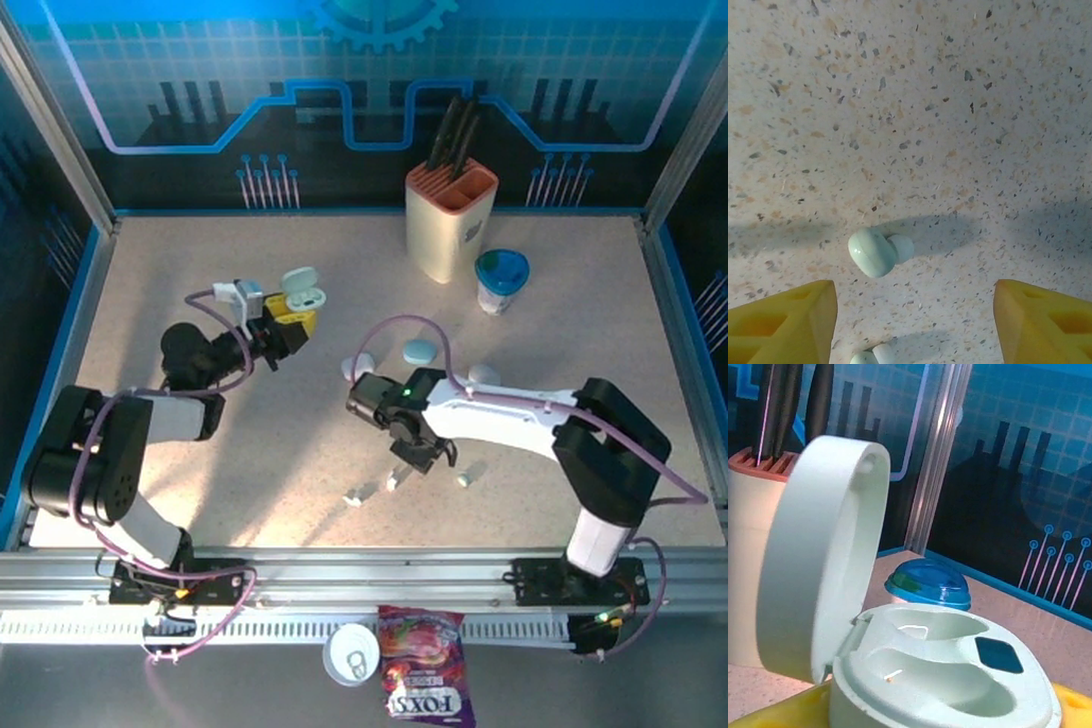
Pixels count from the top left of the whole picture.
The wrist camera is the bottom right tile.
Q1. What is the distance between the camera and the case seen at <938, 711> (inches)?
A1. 2.2 inches

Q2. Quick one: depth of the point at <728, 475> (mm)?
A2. 368 millimetres

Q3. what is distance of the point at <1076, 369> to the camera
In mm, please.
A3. 717 millimetres

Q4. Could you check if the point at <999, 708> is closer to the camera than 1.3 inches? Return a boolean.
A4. false

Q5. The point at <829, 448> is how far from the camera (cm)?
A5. 7.4 centimetres

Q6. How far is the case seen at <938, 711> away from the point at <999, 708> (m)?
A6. 0.014 metres

